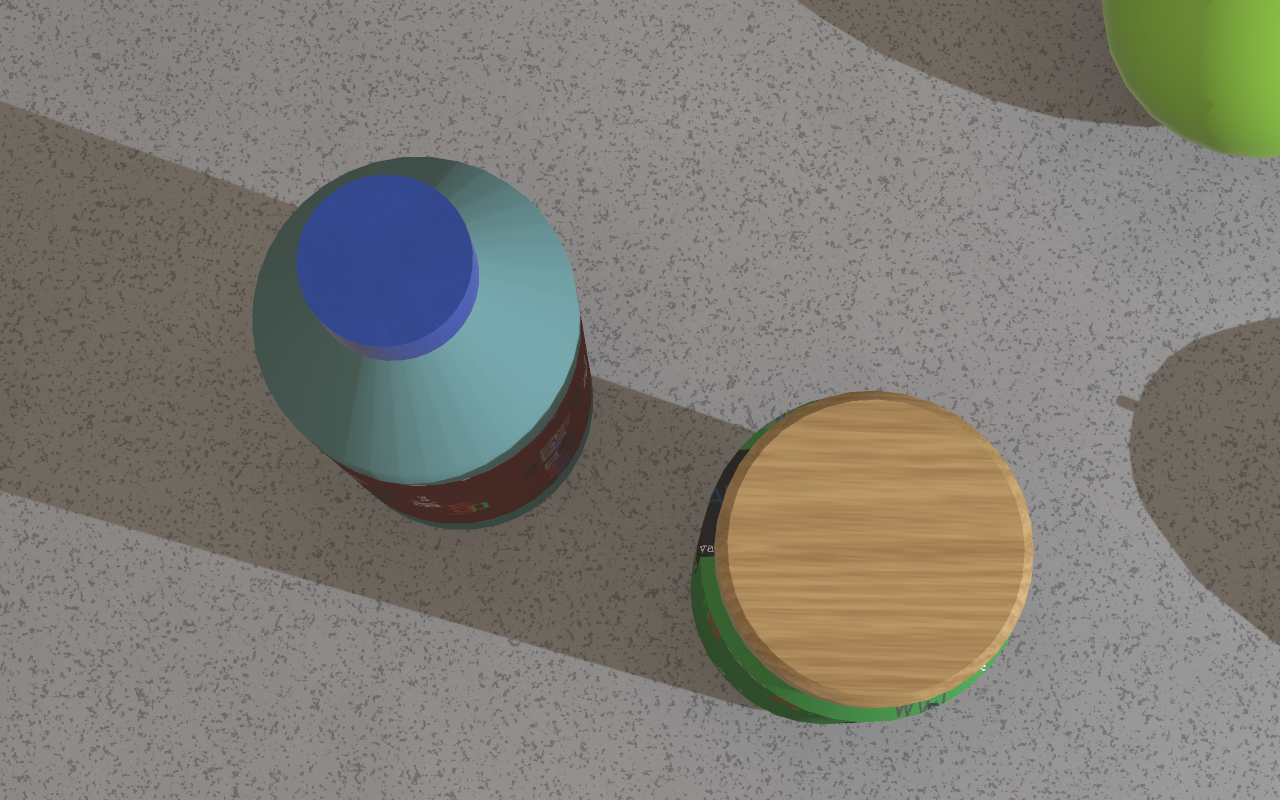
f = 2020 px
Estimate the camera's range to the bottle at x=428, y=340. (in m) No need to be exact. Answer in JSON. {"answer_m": 0.34}
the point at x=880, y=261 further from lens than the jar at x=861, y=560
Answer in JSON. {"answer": true}
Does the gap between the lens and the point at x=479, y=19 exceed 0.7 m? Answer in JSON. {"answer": false}
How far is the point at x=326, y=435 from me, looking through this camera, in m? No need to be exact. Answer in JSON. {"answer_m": 0.38}
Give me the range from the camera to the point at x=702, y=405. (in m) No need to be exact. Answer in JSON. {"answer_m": 0.49}
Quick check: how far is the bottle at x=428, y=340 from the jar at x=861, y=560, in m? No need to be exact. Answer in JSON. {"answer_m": 0.09}
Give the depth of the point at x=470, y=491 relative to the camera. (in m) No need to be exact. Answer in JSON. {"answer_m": 0.41}
